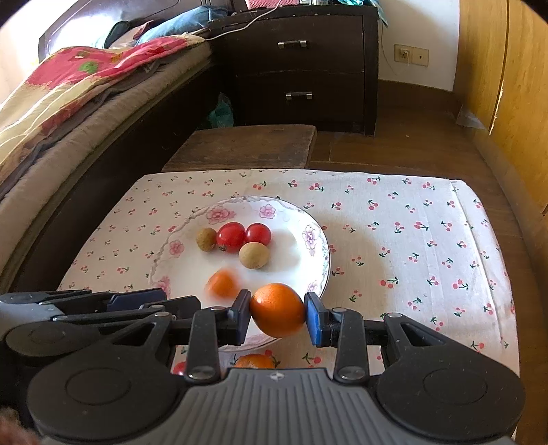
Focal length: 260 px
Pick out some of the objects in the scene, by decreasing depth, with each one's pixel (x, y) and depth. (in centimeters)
1. wall power outlet: [402, 53]; 85.0 cm
2. green plastic bag: [222, 116]; 83.9 cm
3. dark wood drawer cabinet: [317, 66]; 70.6 cm
4. wooden stool: [267, 146]; 43.7 cm
5. bed: [91, 127]; 35.8 cm
6. round brown fruit: [206, 238]; 27.9 cm
7. red tomato: [231, 237]; 27.3 cm
8. red tomato: [259, 232]; 27.0 cm
9. white floral plate: [300, 259]; 26.3 cm
10. round brown fruit: [254, 255]; 25.4 cm
11. bed: [426, 250]; 25.1 cm

